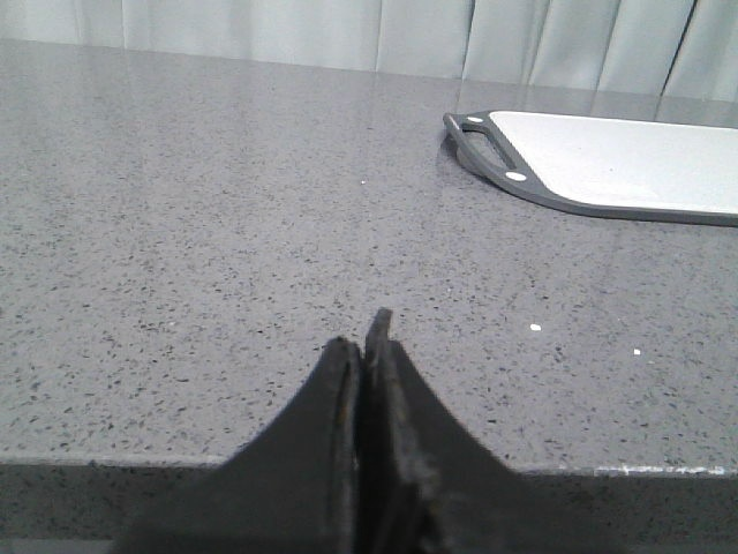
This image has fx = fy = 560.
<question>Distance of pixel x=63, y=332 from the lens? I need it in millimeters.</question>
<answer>225 mm</answer>
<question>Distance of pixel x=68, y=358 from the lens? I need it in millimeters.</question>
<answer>212 mm</answer>
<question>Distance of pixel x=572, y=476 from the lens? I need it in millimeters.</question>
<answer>187 mm</answer>
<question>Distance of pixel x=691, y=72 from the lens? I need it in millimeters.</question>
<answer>771 mm</answer>
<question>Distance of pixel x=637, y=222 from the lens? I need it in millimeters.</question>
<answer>379 mm</answer>
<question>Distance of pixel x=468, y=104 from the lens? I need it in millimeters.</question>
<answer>628 mm</answer>
